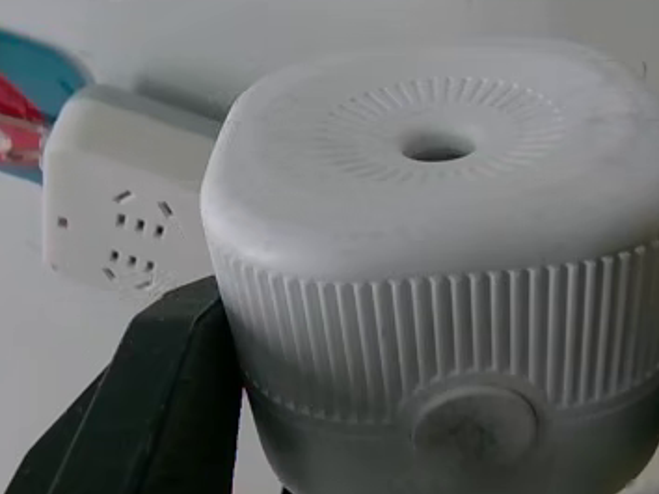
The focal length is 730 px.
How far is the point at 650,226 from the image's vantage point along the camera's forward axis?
2.70 inches

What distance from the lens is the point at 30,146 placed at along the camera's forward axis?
0.868 ft

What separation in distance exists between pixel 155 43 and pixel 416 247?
0.175 meters

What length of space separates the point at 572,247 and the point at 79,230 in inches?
8.30

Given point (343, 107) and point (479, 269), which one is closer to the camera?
point (479, 269)

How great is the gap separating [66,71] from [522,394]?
0.205 metres

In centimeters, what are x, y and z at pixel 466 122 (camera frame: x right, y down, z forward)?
(1.7, -1.5, 8.9)

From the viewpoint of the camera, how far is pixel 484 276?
0.068 meters

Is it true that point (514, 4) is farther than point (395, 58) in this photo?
Yes

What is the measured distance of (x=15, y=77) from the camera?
9.47 inches

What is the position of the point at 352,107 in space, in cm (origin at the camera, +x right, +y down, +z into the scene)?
(0.3, -1.9, 9.7)

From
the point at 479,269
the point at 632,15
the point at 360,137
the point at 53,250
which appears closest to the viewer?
the point at 479,269

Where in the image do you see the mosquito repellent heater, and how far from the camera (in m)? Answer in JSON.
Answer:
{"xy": [453, 269], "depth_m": 0.068}

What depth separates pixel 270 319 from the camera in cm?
7.7

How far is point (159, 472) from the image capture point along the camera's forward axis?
65mm

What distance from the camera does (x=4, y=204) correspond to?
0.290 meters

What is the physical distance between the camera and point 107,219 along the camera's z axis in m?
0.243

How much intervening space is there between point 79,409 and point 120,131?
0.161m
